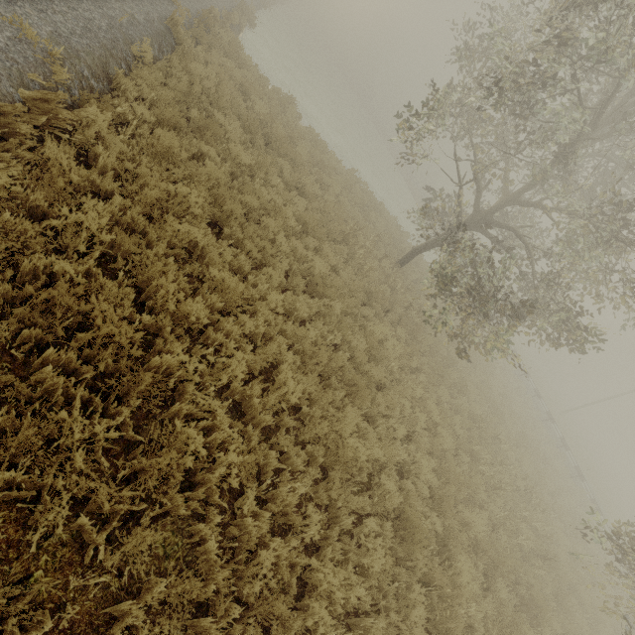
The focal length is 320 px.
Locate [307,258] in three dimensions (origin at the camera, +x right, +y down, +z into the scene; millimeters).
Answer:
(-281, -1591, 8555)

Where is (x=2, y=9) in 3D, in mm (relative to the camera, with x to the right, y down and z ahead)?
(-4523, -4423, 4559)

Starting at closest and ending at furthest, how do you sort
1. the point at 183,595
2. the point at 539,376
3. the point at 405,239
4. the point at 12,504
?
the point at 12,504, the point at 183,595, the point at 405,239, the point at 539,376

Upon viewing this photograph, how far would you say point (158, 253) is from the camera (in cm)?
481

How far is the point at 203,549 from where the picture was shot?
11.0 feet

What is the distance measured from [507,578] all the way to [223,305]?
31.1 feet

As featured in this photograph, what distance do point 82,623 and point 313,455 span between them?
10.6 ft

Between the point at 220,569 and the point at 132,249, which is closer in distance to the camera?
the point at 220,569

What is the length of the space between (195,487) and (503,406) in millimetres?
17137

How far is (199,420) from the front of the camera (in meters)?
4.22

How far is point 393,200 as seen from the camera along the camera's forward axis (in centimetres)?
2995

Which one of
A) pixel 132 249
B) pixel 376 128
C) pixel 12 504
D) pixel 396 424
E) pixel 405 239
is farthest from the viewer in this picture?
pixel 376 128

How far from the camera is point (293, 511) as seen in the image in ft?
15.0

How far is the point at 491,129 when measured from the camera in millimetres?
13367

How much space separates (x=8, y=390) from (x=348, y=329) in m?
5.73

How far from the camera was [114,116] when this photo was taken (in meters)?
5.42

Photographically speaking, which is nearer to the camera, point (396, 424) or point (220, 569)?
point (220, 569)

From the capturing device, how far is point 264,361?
5.41m

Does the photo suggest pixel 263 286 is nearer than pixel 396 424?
Yes

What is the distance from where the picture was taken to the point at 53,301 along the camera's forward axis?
10.4 feet

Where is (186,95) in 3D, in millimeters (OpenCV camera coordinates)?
(-3264, -5506, 7883)
